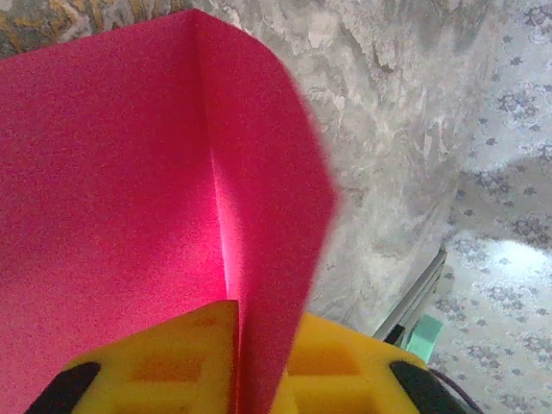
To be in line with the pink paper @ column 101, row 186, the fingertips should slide 3.5 centimeters left.
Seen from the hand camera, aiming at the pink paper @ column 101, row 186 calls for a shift up.
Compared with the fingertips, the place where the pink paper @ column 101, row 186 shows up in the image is higher.
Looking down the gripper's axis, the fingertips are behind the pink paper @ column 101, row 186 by 1.9 centimeters.
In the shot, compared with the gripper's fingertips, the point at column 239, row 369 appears lower.
